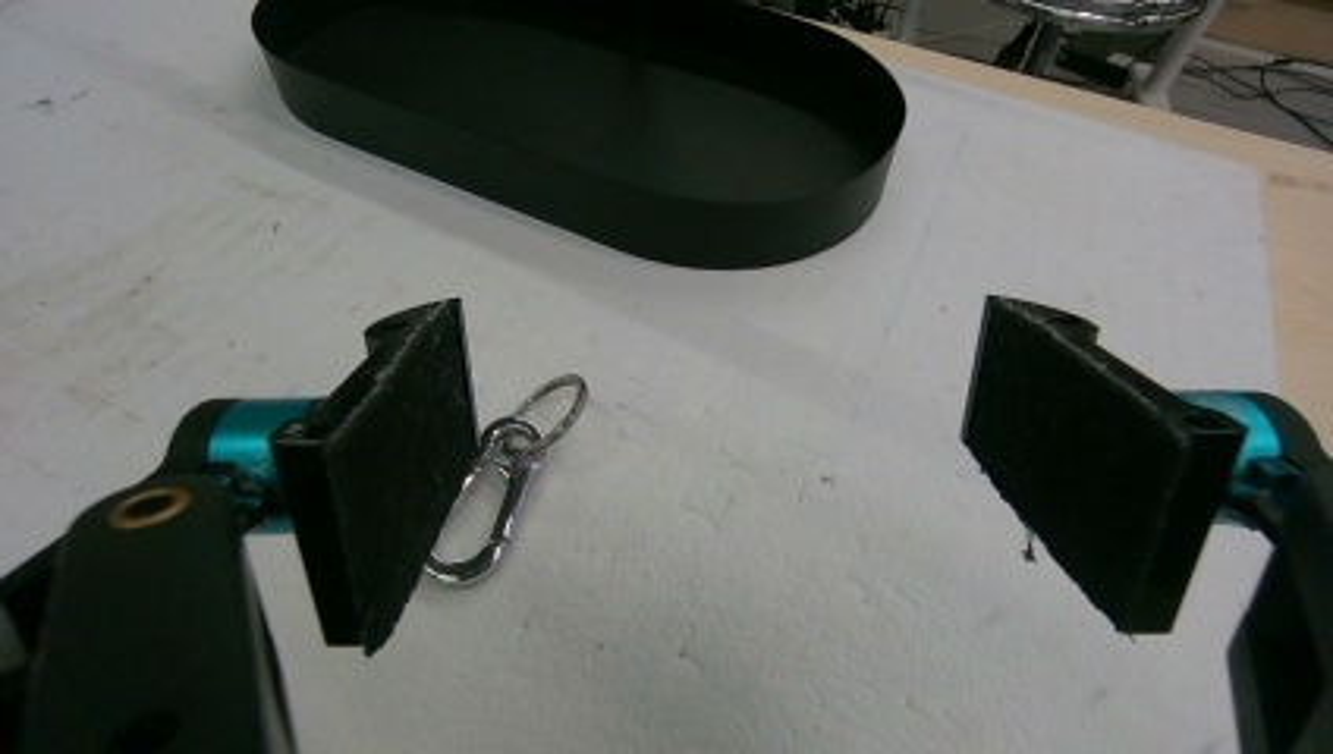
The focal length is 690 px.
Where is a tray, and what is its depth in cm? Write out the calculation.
Location: (683, 124)
Endpoints: (328, 133), (897, 133)
Size in the image = 897 − 328 = 569 px
True size ≈ 23.6 cm
Depth = focal length × true size ÷ size in the image = 690 × 23.6 ÷ 569 = 28.6 cm
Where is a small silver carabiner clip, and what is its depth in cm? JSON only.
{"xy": [517, 444], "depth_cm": 19.4}
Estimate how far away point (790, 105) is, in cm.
32.2
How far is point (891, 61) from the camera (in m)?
0.377
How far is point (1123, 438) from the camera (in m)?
0.078
